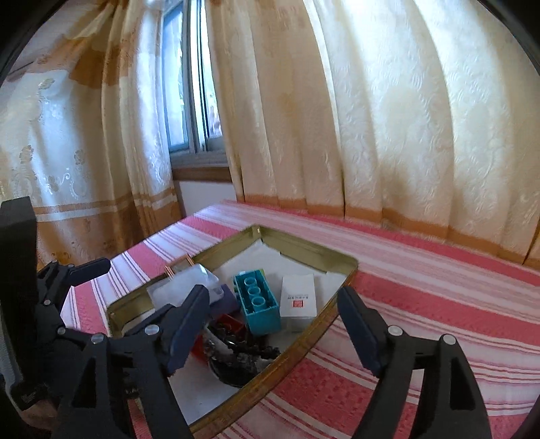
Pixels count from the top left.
> What distance is the point at column 404, row 271 from the camera at?
A) 60.3 cm
B) 28.7 cm
C) 126.5 cm
D) 265.4 cm
B) 28.7 cm
> Depth to the point at column 417, row 175, please.
A) 16.0 cm
B) 8.1 cm
C) 31.5 cm
C) 31.5 cm
> Report the depth value at the point at column 406, row 286.
A) 11.9 cm
B) 25.6 cm
B) 25.6 cm
> Are the camera and the point at column 321, row 240 separated by more than 22 cm?
A) No
B) Yes
B) Yes
> Find the distance between the point at column 215, row 136 and the point at column 406, row 286.
A) 85.7 cm
B) 41.1 cm
A) 85.7 cm
> The point at column 215, row 136 is how far from the camera?
A) 22.9 cm
B) 79.8 cm
C) 148.9 cm
D) 42.8 cm
B) 79.8 cm
> What's the range from the camera to the point at column 134, row 276?
A) 54.5 cm
B) 20.2 cm
C) 33.2 cm
D) 12.3 cm
C) 33.2 cm
> For the log: distance between the point at column 134, row 276 and the point at column 321, row 240?
A) 21.2 cm
B) 37.7 cm
B) 37.7 cm
